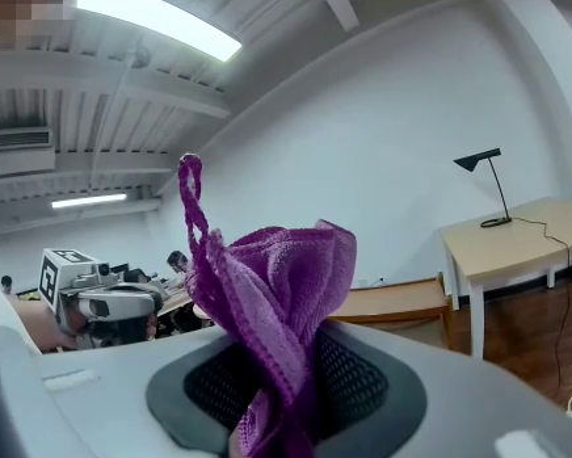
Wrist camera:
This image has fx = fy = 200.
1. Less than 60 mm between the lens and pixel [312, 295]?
no
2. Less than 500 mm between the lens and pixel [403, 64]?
no
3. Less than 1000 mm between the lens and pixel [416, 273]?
no
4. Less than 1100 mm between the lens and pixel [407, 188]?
no
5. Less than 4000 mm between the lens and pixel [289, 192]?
yes
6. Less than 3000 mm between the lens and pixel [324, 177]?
yes
